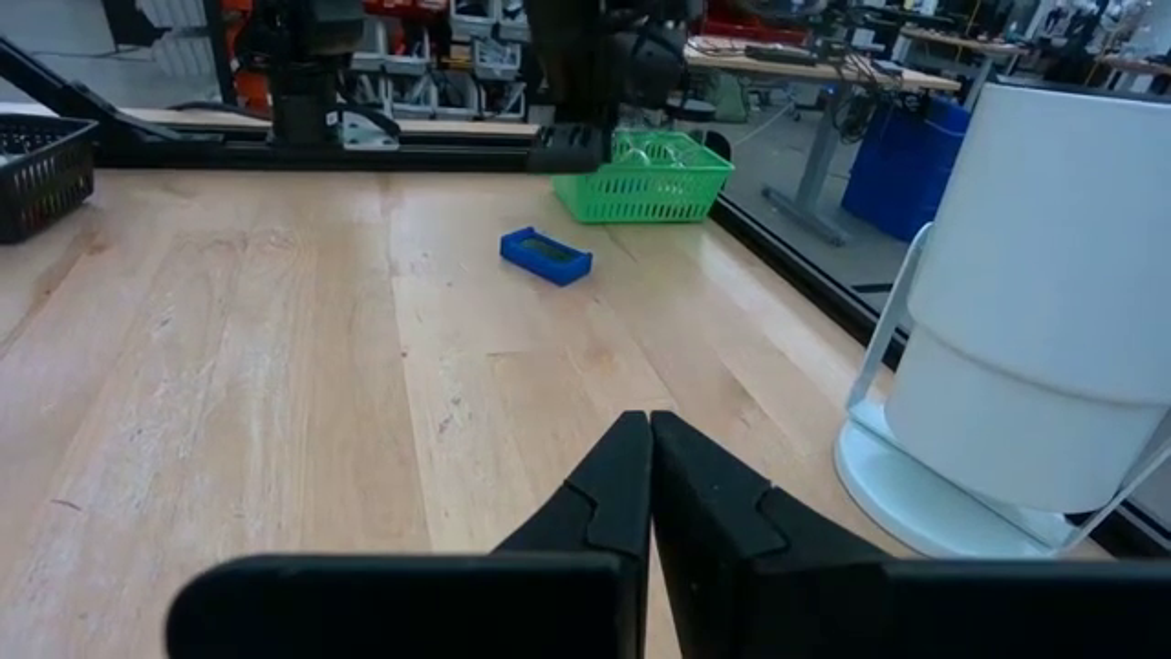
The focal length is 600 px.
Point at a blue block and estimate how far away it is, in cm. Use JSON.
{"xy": [546, 253], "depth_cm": 44.2}
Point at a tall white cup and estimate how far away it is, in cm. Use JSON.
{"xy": [1043, 312], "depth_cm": 19.9}
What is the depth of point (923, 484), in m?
0.285
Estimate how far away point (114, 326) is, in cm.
32.5
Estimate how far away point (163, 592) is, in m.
0.208
